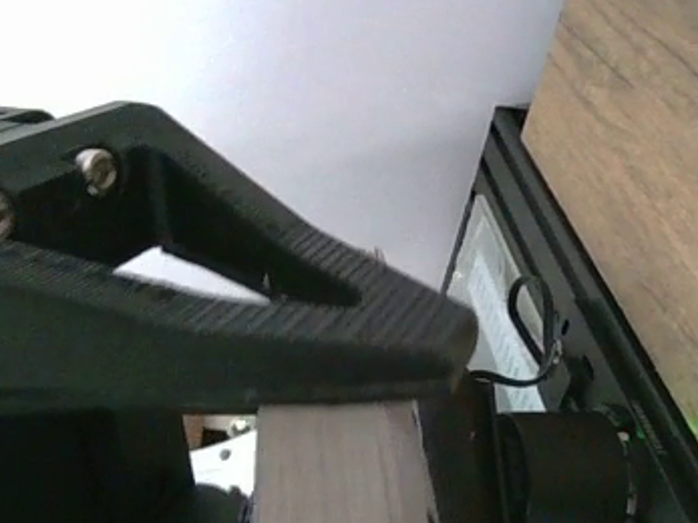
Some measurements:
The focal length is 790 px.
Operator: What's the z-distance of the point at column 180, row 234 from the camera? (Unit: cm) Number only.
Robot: 13.2
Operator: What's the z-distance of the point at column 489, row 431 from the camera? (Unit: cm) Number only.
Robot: 33.2
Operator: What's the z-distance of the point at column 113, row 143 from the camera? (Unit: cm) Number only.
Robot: 12.8
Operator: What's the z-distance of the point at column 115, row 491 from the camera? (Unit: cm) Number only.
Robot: 15.0
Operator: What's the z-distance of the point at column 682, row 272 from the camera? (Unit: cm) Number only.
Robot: 33.5
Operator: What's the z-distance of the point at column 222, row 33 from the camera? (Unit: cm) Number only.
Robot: 52.7
